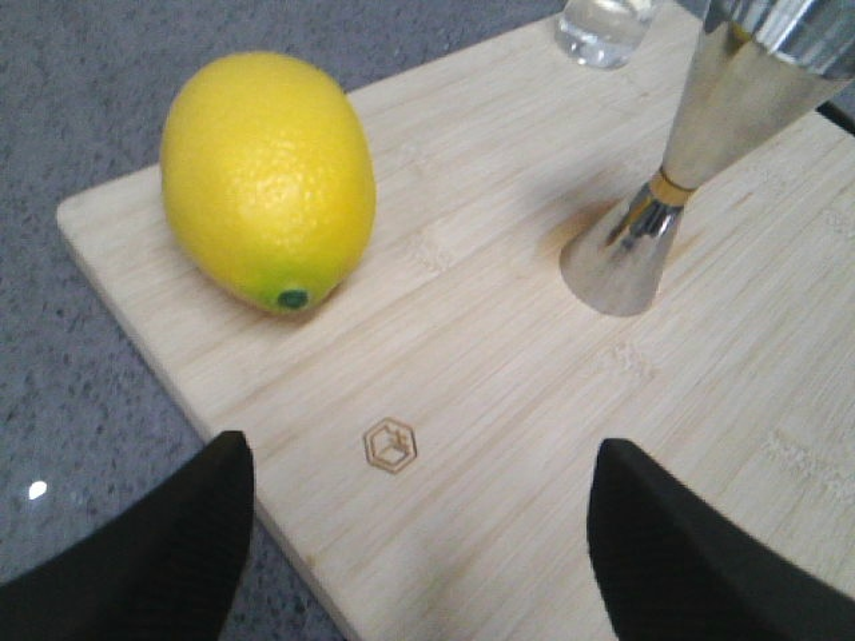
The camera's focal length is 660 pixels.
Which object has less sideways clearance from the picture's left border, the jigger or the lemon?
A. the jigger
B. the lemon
B.
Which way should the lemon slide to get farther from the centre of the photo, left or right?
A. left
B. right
A.
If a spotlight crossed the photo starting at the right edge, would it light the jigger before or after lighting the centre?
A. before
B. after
A.
